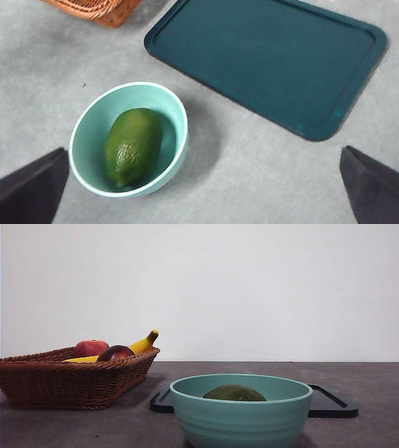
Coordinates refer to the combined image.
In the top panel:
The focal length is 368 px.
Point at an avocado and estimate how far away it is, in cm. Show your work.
Position in the image: (133, 145)
Endpoints: (119, 187), (145, 109)
Apparent span = sqrt((145 - 119)**2 + (187 - 109)**2) = 82 px
Real span ~ 8.1 cm
Distance = focal length * real span / apparent span = 368 * 8.1 / 82 = 36.4 cm
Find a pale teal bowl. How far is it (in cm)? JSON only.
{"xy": [88, 121], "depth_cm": 38.2}
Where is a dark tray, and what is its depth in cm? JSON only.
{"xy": [267, 50], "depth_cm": 44.3}
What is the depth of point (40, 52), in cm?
52.5
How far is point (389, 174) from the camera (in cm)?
9.9
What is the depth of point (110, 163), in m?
0.359
